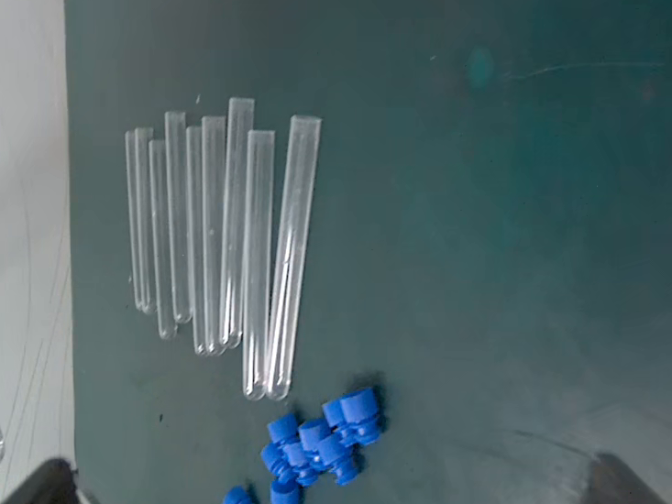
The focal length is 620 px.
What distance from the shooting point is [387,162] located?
0.282 metres

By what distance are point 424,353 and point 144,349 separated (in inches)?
14.85

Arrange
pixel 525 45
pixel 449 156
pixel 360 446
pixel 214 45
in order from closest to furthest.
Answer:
pixel 525 45 → pixel 449 156 → pixel 360 446 → pixel 214 45

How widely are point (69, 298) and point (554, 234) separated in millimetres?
783

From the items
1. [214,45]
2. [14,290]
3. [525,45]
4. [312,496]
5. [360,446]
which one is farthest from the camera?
[14,290]

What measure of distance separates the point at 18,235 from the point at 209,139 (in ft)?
1.714

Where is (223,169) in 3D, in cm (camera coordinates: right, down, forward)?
(-7.7, -5.5, 42.3)

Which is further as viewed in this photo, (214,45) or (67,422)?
(67,422)

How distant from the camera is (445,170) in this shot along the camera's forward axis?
0.252m

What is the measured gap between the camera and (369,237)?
29.7 centimetres

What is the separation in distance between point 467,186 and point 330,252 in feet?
0.328

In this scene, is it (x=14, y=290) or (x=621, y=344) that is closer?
(x=621, y=344)

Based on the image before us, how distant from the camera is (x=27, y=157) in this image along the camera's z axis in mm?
833

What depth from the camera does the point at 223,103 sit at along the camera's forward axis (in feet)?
1.383

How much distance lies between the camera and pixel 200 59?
1.467 feet

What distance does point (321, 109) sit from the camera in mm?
322

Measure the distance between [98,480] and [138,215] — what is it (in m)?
0.313

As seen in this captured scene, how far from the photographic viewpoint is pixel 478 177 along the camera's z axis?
9.41 inches

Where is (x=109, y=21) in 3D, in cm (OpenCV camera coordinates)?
(-25.1, -24.0, 64.8)

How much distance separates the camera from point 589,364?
8.23 inches

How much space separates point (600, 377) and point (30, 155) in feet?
2.701

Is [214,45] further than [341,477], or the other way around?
[214,45]

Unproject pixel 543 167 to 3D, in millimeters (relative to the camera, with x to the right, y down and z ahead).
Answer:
(72, -29, 214)
